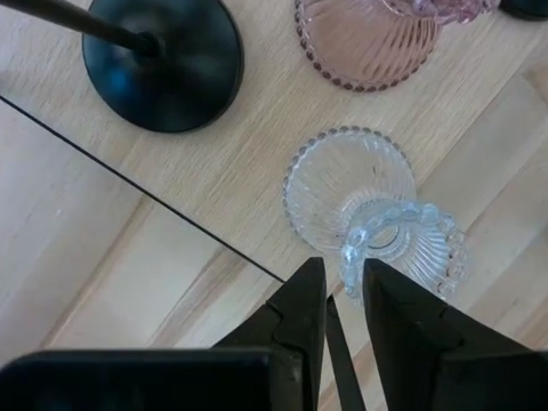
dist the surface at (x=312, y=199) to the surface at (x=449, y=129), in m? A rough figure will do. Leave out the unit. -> 0.09
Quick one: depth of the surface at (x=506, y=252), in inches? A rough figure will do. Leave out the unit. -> 11
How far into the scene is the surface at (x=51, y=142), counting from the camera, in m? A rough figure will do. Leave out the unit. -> 0.25
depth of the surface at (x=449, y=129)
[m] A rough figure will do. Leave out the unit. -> 0.21
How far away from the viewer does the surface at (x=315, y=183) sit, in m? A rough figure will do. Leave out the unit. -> 0.22
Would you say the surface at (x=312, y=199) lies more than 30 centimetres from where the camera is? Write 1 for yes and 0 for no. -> 0
